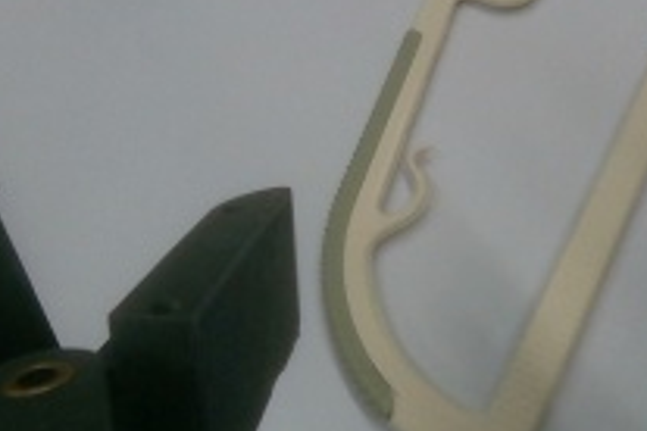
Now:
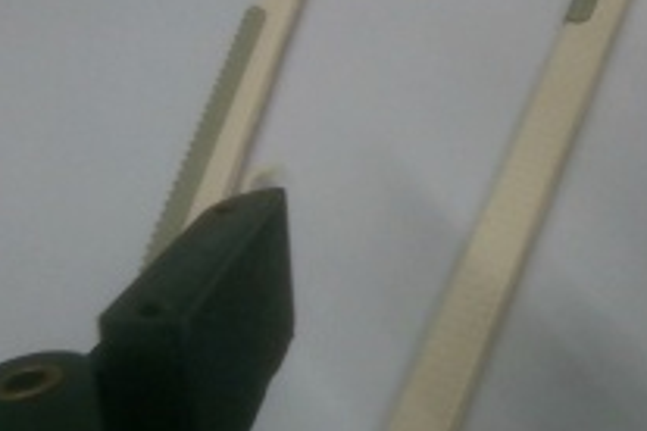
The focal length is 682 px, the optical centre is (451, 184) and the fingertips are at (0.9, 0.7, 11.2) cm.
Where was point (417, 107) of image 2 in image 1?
[540, 110]
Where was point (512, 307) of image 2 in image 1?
[616, 261]
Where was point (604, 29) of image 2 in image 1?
out of view
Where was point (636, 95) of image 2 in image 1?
out of view
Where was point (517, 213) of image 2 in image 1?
[620, 191]
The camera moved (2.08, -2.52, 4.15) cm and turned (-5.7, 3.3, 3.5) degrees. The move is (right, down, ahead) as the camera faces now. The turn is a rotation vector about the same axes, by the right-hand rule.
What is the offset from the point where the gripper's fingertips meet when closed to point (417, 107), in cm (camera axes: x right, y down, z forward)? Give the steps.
Match in image 1: (540, 110)
Lens distortion: small
With the camera's turn undone = (540, 110) rotated by (5.7, -3.3, -3.5) degrees = (495, 37)
Shift in x = 495 − 417 = 78 px
Pixels from centre = 495 − 451 = 44 px
Depth = (focal length × move right − pixels from centre × move ahead) / shift = (682 × 2.08 − 44 × 4.15) / 78 = (1418.56 − 182.6) / 78 = 1235.96 / 78 = 15.8 cm
Right of the camera = (x − centre x) × depth / focal length = (417 − 451) × 15.8 / 682 = -0.8 cm
Down from the camera = (y − centre y) × depth / focal length = (107 − 184) × 15.8 / 682 = -1.8 cm
Offset = (right, down, depth) − fingertips = (-0.8, -1.8, 15.8) − (0.9, 0.7, 11.2) = (-1.7, -2.5, 4.6) cm
Would closing now pinch that exact spot? no
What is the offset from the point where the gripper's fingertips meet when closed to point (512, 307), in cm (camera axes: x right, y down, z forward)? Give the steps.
Match in image 1: (616, 261)
Lens distortion: small
With the camera's turn undone = (616, 261) rotated by (5.7, -3.3, -3.5) degrees = (576, 184)
Shift in y = 184 − 307 = -123 px
Pixels from centre = 184 − 184 = 0 px
Depth = (focal length × move down − pixels from centre × move ahead) / shift = (682 × (-2.52) − 0 × 4.15) / (-123) = (-1718.64 − 0) / (-123) = -1718.64 / (-123) = 14.0 cm
Right of the camera = (x − centre x) × depth / focal length = (512 − 451) × 14.0 / 682 = 1.3 cm
Down from the camera = (y − centre y) × depth / focal length = (307 − 184) × 14.0 / 682 = 2.5 cm
Offset = (right, down, depth) − fingertips = (1.3, 2.5, 14.0) − (0.9, 0.7, 11.2) = (0.4, 1.8, 2.8) cm
Would closing now pinch that exact spot? no
